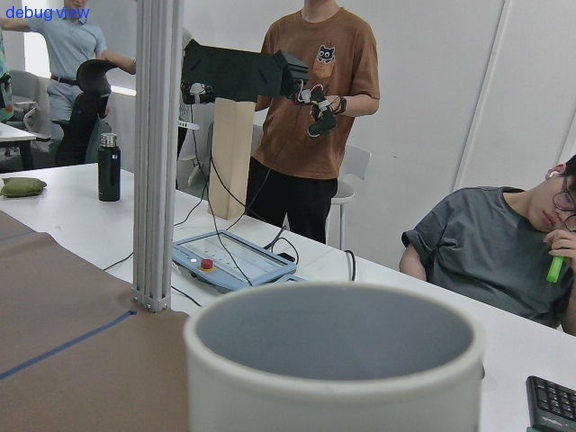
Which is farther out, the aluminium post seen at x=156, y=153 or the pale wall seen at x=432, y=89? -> The pale wall is deeper.
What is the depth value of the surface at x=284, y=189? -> It's about 5.7 ft away.
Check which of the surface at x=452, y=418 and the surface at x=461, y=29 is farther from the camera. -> It would be the surface at x=461, y=29.
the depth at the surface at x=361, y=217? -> About 8.5 ft from the camera.
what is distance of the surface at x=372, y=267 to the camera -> Depth: 4.0 ft.
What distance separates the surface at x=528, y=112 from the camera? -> Around 6.6 ft.
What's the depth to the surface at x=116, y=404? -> The depth is 1.7 ft.
